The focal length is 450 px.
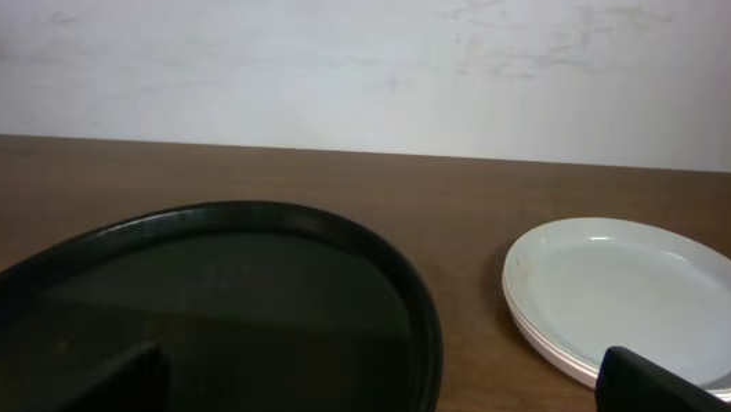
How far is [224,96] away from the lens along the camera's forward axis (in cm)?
62.5

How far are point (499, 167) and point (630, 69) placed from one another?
192 millimetres

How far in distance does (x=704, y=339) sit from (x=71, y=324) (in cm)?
46.2

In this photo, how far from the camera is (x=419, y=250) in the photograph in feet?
1.367

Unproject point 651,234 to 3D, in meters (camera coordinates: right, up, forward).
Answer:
(0.251, -0.025, 0.383)

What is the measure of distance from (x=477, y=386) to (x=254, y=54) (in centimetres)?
48.9

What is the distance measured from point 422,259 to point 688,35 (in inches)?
16.20

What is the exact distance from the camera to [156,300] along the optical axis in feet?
1.199

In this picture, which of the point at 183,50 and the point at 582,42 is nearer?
the point at 582,42

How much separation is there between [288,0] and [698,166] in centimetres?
56.5

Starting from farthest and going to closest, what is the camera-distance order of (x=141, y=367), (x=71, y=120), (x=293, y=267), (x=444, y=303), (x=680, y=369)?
(x=71, y=120) → (x=293, y=267) → (x=444, y=303) → (x=680, y=369) → (x=141, y=367)

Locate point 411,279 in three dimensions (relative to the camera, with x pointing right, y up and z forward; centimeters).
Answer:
(3.6, -5.8, 35.0)

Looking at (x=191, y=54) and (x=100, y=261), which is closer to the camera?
(x=100, y=261)

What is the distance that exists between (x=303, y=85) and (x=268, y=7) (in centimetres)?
10.2

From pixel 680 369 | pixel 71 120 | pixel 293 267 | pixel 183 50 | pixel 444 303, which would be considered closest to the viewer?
pixel 680 369

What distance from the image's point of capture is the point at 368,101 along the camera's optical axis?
1.955 ft

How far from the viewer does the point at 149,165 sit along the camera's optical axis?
0.595m

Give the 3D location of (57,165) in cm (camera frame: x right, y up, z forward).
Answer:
(-41.0, 5.4, 60.5)

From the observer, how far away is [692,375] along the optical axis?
0.279m

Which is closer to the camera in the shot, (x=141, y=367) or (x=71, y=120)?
(x=141, y=367)

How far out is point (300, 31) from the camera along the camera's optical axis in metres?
0.568

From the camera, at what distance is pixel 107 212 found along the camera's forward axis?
1.612 feet

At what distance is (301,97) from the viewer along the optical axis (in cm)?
60.8
